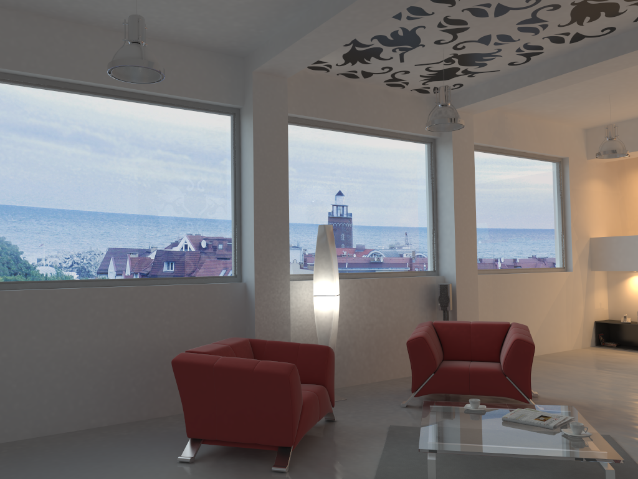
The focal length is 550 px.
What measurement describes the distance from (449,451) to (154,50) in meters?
4.27

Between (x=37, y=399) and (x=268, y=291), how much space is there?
2.19 metres

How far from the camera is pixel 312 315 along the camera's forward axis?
5.99 m

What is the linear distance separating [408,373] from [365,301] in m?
1.11

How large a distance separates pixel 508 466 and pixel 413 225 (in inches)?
147

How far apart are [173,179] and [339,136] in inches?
81.6

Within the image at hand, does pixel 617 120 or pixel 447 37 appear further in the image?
pixel 617 120

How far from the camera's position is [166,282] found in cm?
524

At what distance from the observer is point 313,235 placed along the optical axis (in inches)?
244

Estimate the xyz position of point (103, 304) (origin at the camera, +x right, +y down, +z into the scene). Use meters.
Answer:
(-1.89, 0.56, 4.83)

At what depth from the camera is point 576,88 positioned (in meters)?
6.86

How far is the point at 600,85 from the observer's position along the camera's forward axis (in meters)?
6.75

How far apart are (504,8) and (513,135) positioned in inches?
141

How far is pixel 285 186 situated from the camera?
5.66 meters

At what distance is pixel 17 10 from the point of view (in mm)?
4566

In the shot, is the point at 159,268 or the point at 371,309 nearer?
the point at 159,268

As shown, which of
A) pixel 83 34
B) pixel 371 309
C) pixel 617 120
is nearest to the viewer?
pixel 83 34

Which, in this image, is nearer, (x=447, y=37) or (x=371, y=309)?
(x=447, y=37)

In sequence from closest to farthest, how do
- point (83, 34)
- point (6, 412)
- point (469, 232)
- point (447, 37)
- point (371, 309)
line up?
point (6, 412), point (83, 34), point (447, 37), point (371, 309), point (469, 232)

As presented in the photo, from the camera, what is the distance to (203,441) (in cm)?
397

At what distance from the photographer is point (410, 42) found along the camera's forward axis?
210 inches

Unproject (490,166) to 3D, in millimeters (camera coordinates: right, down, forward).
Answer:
(2449, -1044, 7883)

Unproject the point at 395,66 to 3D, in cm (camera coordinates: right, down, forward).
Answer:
(83, -187, 598)
